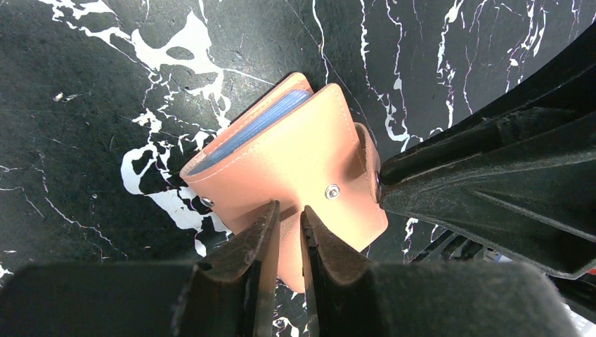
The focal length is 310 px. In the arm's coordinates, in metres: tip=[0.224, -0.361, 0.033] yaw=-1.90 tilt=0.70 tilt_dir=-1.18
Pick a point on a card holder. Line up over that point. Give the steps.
Card holder: at (292, 154)
Going straight down, the gripper lands at: (286, 206)
Offset right in the image ≈ 0.003 m
Offset up in the image ≈ 0.028 m
Image right, in the arm's axes = (cos(yaw), sin(yaw)) = (cos(-1.90), sin(-1.90)) = (-0.323, -0.946)
Image up, in the arm's axes = (-sin(yaw), cos(yaw)) = (0.946, -0.323)
Move = offset right × image right + offset up × image up = 0.003 × (-0.323, -0.946) + 0.028 × (0.946, -0.323) = (0.026, -0.012) m
Goal = tip + move = (0.224, -0.361) + (0.026, -0.012) = (0.250, -0.373) m
Distance to move = √(0.026² + (-0.012)²) = 0.029 m
Lined up before moving (within 0.02 m)? 0.029 ≥ 0.02, so no
